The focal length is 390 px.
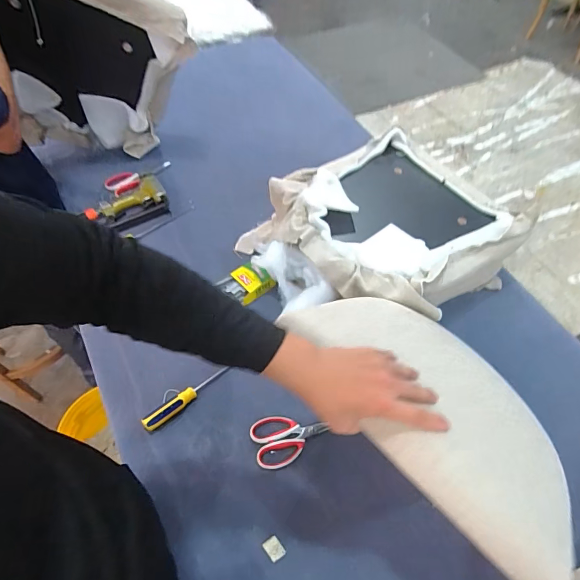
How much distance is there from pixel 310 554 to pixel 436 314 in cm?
51.6

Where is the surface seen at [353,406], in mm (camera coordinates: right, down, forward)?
(72, 132, 422)

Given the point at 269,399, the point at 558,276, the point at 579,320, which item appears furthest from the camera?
the point at 558,276

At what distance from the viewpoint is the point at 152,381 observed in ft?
2.67

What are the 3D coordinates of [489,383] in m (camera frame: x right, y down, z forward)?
(0.349, 0.165, 0.652)

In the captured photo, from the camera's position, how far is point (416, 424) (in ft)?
1.41

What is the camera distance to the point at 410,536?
1.999 feet

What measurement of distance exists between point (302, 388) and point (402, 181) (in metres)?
0.78

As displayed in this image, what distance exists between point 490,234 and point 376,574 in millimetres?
726

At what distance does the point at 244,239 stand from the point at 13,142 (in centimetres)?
48.6

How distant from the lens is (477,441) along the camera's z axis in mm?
468

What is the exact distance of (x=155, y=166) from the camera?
4.246 feet

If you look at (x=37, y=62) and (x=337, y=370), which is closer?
(x=337, y=370)

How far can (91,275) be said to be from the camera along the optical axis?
0.37 meters

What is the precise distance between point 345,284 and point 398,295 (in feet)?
0.36

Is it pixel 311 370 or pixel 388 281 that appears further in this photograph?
pixel 388 281

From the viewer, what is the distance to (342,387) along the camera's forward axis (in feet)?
1.39

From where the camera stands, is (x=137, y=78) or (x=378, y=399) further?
(x=137, y=78)

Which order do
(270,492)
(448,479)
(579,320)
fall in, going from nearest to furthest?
(448,479) < (270,492) < (579,320)

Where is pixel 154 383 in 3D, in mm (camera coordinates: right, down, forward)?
(-276, 199, 808)

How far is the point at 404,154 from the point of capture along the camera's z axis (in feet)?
3.60

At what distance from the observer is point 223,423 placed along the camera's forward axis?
2.462 feet

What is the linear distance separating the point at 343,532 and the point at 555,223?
2.25 metres
